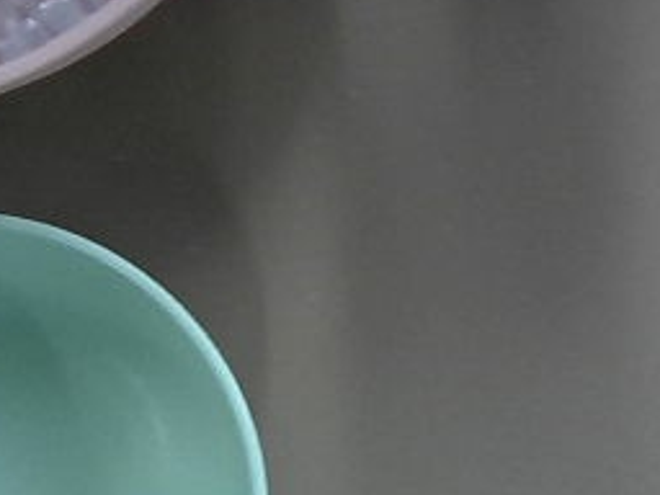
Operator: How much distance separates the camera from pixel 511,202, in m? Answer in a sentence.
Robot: The range from the camera to pixel 511,202 is 0.33 m.
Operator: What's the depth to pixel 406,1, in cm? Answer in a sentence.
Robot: From the lens, pixel 406,1 is about 33 cm away.
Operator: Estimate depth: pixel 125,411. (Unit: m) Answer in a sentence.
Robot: Looking through the camera, pixel 125,411 is about 0.33 m away.
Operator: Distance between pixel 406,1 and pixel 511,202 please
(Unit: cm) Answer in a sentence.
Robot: The estimated distance from pixel 511,202 to pixel 406,1 is 6 cm.
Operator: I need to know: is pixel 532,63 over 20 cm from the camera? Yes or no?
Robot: yes
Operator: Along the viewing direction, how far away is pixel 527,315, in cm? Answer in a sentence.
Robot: The camera sees pixel 527,315 at a depth of 33 cm.
